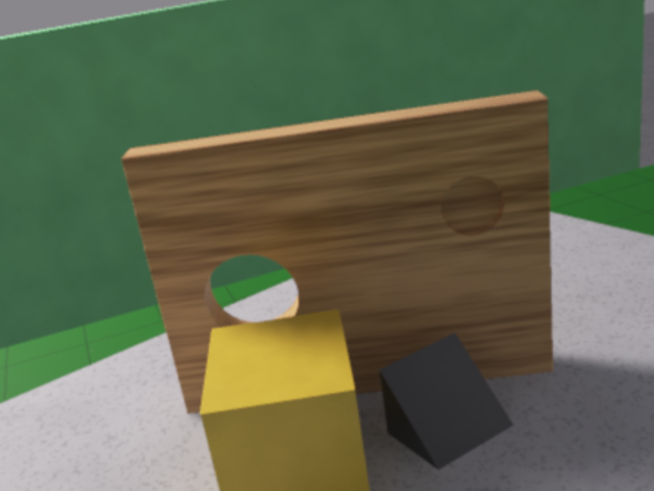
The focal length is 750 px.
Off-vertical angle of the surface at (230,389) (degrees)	90
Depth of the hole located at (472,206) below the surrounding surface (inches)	0.3
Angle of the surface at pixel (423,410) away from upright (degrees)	46
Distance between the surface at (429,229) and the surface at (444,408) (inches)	3.7
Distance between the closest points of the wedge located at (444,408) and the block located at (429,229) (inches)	0.4
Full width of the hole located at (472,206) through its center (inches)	1.3
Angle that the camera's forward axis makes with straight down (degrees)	68
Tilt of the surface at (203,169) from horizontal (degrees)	90
